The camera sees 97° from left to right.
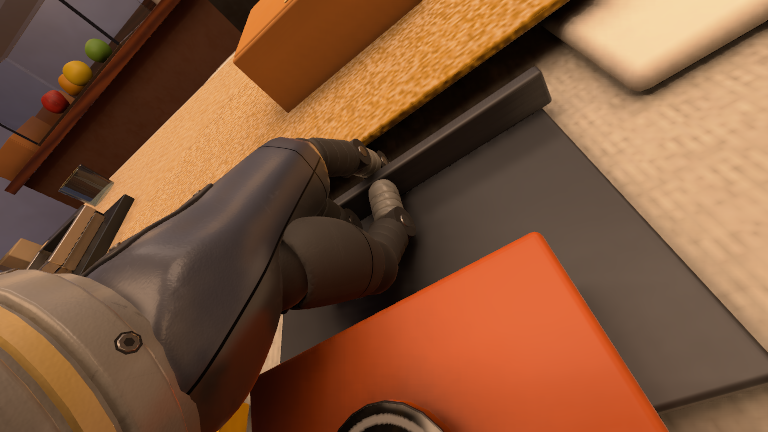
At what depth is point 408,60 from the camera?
0.23 meters

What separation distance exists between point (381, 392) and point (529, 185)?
0.11 m

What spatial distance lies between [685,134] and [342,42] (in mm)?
238

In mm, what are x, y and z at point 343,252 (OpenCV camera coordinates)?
(-12, 11, 106)

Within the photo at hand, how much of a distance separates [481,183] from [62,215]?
450.3 cm

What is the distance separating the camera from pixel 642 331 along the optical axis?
10.2cm

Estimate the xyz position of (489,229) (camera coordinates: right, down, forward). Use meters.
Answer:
(0.046, 0.006, 0.151)

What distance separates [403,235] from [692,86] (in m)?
0.13

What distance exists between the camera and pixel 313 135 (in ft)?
0.85

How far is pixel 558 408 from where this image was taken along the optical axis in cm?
6.4

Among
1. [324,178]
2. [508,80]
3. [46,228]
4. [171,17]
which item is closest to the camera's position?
[324,178]

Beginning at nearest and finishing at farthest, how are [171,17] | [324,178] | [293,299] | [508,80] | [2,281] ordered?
[2,281] → [293,299] → [324,178] → [508,80] → [171,17]

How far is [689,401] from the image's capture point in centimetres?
8.9

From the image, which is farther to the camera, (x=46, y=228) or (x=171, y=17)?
(x=46, y=228)

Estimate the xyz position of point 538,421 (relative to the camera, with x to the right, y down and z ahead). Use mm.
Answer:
(29, 39, 65)

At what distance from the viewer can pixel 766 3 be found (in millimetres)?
127

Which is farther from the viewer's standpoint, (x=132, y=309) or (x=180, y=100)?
(x=180, y=100)

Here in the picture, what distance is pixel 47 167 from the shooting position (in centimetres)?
200.8

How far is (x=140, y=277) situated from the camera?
6.9 cm

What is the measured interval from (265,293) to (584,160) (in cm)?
13.2

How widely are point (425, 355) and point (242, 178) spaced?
0.07m

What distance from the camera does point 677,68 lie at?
0.457ft

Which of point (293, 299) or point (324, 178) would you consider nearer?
point (293, 299)
